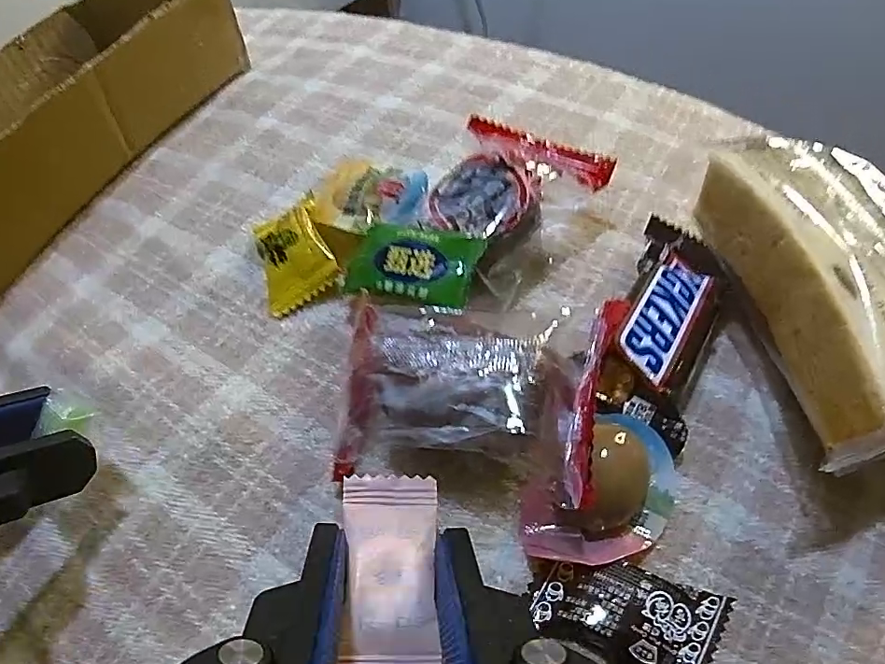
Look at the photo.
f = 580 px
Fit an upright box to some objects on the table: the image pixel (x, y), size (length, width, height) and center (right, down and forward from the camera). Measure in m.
brown round lollipop: [620, 472]; [0.026, 0.019, 0.016]; [0.044, 0.039, 0.140] m
clear red snack package: [420, 377]; [0.058, 0.040, 0.031]; [0.002, 0.017, 0.149] m
clear red snack package: [525, 193]; [0.071, 0.046, 0.030]; [0.026, -0.048, 0.195] m

